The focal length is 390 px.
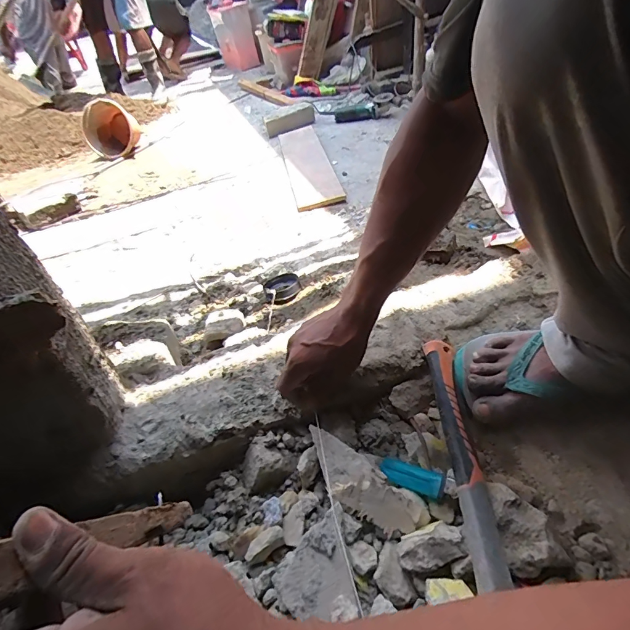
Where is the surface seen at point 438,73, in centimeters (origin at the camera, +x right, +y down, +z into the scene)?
(9.6, -18.8, 30.0)

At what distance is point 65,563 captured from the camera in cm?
15.9

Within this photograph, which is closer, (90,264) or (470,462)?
(470,462)

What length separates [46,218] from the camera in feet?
4.66

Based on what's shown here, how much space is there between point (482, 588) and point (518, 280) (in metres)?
0.40

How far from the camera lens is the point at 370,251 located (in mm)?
409

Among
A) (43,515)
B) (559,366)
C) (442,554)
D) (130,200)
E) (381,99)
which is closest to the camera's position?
(43,515)

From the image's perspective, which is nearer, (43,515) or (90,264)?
(43,515)

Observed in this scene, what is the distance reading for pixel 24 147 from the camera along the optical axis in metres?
2.15

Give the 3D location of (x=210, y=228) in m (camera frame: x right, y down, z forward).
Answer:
(-0.354, -0.294, 1.308)

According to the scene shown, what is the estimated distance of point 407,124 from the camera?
37.0cm

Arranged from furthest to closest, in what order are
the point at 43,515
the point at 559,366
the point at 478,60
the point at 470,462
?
the point at 559,366 > the point at 470,462 > the point at 478,60 > the point at 43,515

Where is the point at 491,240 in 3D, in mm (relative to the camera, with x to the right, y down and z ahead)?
(404, -172, 893)

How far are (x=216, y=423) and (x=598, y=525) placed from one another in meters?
0.40

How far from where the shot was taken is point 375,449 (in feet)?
1.50

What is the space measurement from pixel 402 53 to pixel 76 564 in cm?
240.1

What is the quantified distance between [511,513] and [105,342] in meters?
0.55

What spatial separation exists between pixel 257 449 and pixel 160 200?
1278mm

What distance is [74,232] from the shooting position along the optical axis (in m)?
1.36

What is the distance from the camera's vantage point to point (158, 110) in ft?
8.09

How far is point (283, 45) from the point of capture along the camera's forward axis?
7.483ft

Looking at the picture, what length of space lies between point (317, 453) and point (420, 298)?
0.26 meters

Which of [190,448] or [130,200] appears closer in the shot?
[190,448]
